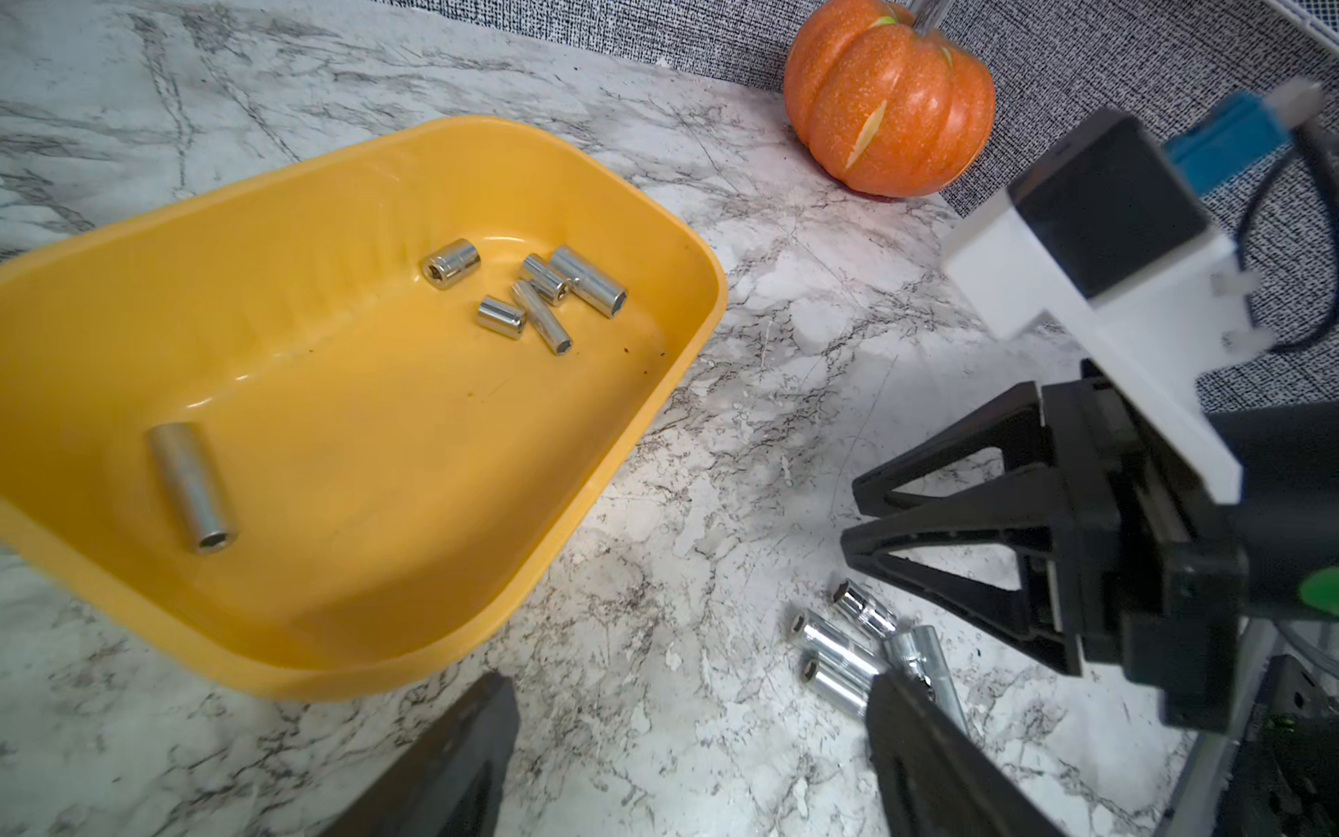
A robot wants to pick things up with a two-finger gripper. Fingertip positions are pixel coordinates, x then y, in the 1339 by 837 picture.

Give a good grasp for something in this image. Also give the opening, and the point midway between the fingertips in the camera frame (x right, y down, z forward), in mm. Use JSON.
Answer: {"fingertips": [[766, 614], [890, 696]], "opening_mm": 67, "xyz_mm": [66, 98, 212]}

